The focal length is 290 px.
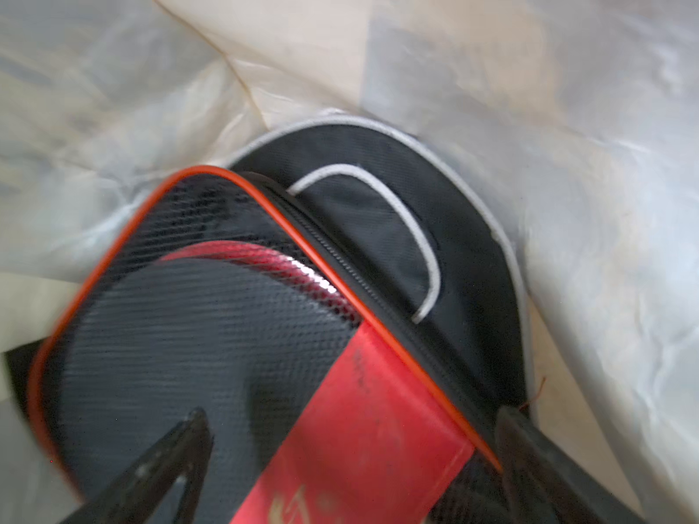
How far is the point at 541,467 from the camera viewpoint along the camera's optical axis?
73 millimetres

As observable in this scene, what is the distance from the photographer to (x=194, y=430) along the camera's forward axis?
8.6 centimetres

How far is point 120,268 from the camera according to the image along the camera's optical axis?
15.7 cm

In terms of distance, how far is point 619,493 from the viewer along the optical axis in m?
0.19

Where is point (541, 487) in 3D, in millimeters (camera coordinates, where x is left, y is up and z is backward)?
(-51, -55, -76)

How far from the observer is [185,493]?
2.98 inches

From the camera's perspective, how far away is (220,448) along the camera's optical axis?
0.14m

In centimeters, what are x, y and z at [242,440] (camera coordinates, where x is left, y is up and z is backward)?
(3.2, -5.1, -9.2)

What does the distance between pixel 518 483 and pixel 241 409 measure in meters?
0.12

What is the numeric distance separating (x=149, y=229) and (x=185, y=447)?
4.30 inches

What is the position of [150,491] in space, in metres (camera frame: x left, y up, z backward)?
(0.045, -0.049, -0.069)

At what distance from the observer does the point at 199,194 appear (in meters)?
0.15

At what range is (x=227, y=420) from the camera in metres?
0.15

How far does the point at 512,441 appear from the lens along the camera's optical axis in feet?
0.28
